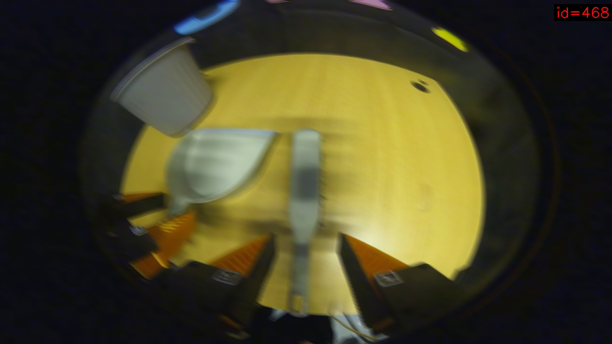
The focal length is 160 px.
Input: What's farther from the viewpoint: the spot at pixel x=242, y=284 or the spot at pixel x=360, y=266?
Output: The spot at pixel x=360, y=266 sits farther back.
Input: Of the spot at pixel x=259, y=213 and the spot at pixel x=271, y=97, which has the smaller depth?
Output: The spot at pixel x=259, y=213, I think.
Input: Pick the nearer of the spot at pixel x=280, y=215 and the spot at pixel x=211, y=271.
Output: Looks like the spot at pixel x=211, y=271.
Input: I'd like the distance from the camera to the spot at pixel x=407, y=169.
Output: The camera is 0.218 m from the spot at pixel x=407, y=169.
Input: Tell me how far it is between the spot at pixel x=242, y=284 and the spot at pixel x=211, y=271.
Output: The distance is about 0.021 m.
